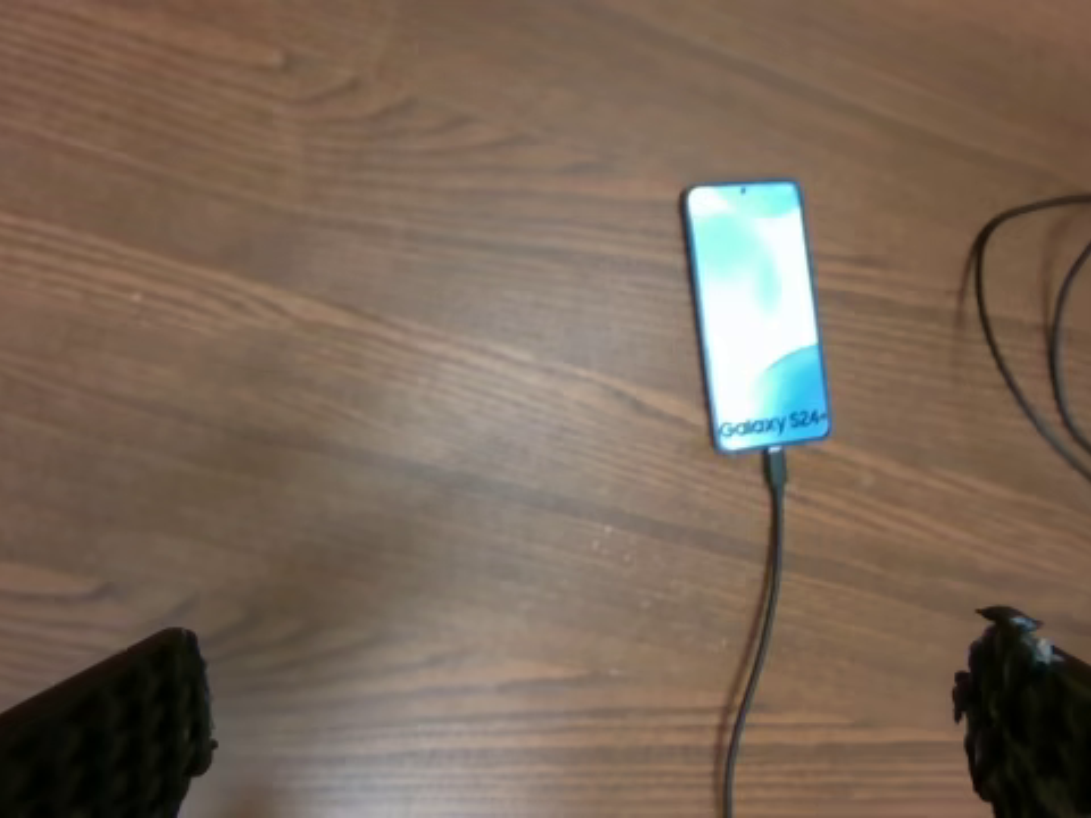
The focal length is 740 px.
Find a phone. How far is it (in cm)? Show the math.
Location: (748, 241)
Edge pixels: (740, 182), (773, 446)
Size in the image = √((773 − 740)² + (446 − 182)²) = 266 px
Physical size ≈ 15.6 cm
Depth = focal length × physical size ÷ size in the image = 740 × 15.6 ÷ 266 = 43.4 cm
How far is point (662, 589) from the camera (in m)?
0.425
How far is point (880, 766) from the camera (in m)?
0.455
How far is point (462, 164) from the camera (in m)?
0.405
